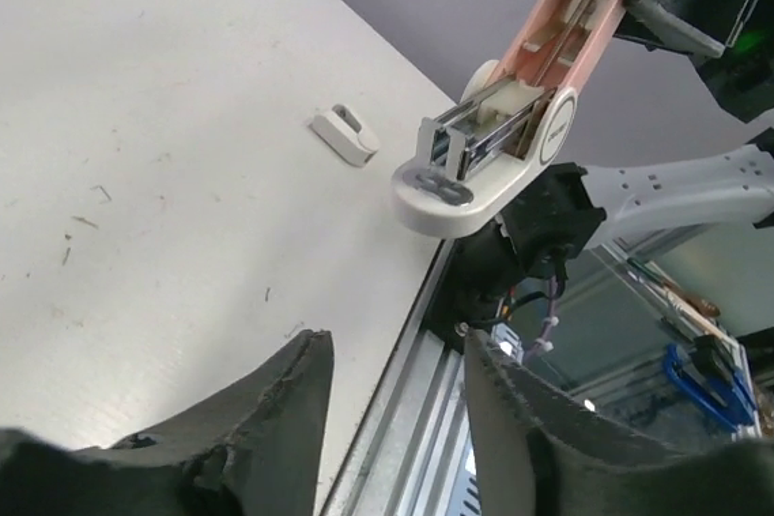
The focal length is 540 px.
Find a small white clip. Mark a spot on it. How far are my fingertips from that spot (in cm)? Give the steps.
Where the fingertips would meet: pixel (395, 339), depth ≈ 14.9 cm
Small white clip: pixel (342, 127), depth ≈ 51.7 cm
Ahead = object depth - fingertip depth = 51.7 - 14.9 = 36.8 cm
Right of the fingertips ≈ -5.1 cm
Down from the fingertips ≈ -16.1 cm
Straight-line distance = √(ahead² + right² + down²) = √(36.8² + (-5.1)² + (-16.1)²) = 40.5 cm
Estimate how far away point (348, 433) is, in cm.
38.4
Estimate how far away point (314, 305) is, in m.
0.42
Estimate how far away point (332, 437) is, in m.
0.38
